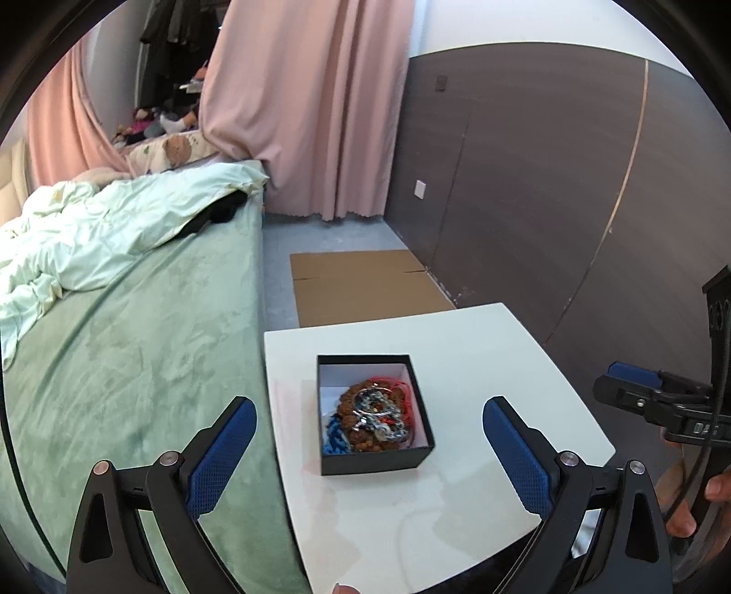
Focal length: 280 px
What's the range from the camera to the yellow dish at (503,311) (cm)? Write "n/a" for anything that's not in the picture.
n/a

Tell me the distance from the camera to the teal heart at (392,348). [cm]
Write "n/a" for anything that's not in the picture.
n/a

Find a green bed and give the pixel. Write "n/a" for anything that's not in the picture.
(128,347)

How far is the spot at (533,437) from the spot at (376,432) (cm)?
20.6

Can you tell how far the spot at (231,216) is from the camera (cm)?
68.1

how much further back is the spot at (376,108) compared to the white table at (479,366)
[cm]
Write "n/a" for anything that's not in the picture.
90.3

